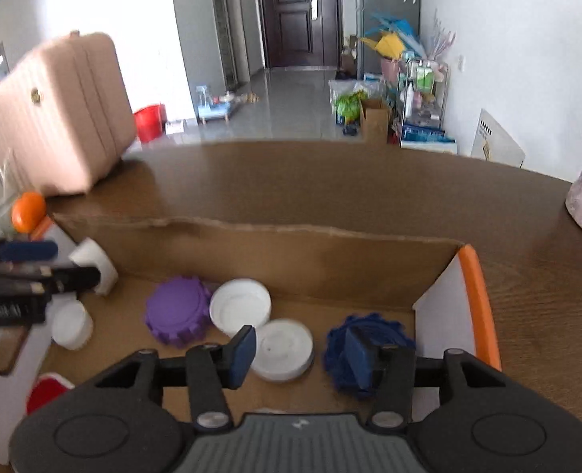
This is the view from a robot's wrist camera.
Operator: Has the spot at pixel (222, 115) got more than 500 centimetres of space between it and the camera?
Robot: no
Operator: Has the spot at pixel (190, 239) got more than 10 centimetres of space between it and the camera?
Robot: yes
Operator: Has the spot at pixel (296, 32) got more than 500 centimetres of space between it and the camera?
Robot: no
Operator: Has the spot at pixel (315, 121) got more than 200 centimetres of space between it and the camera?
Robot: yes
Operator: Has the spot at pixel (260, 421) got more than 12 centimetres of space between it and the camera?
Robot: no
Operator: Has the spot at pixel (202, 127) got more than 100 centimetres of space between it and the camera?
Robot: yes
